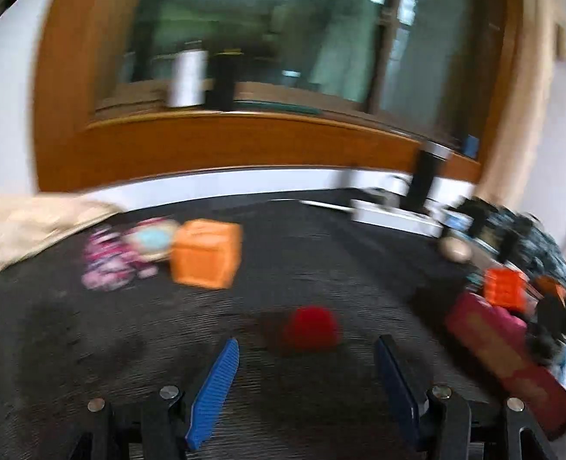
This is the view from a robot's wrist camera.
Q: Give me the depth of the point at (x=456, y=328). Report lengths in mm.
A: Around 253 millimeters.
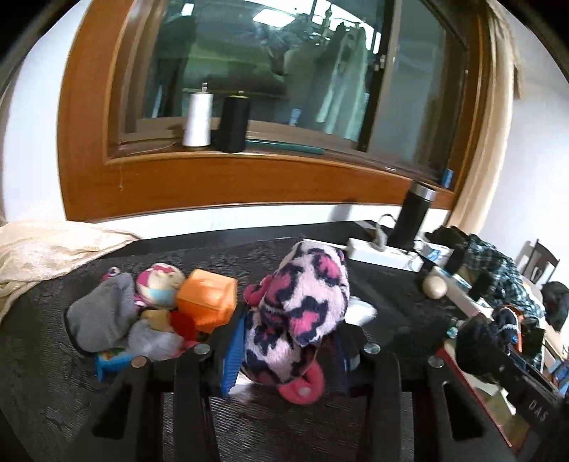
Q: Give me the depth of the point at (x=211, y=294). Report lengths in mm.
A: Around 228 millimeters.
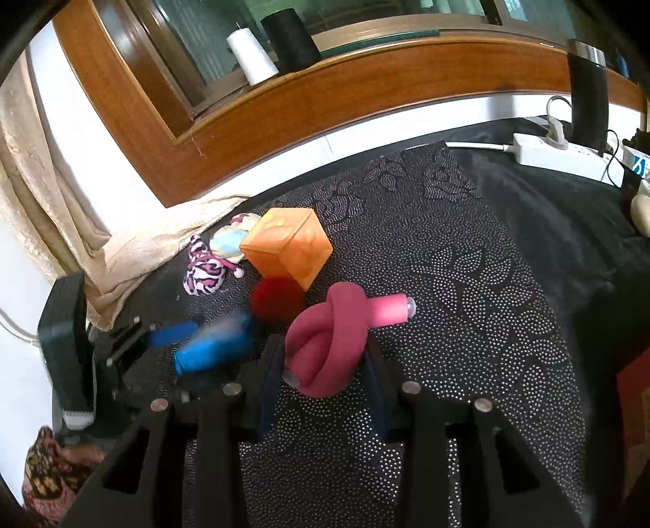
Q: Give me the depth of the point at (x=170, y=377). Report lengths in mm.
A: Around 219 millimeters.
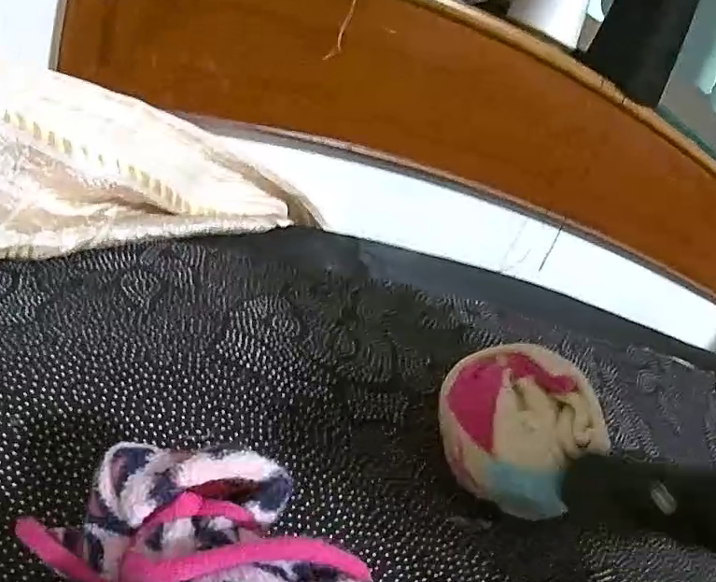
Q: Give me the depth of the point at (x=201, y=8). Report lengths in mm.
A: Around 268 millimeters.
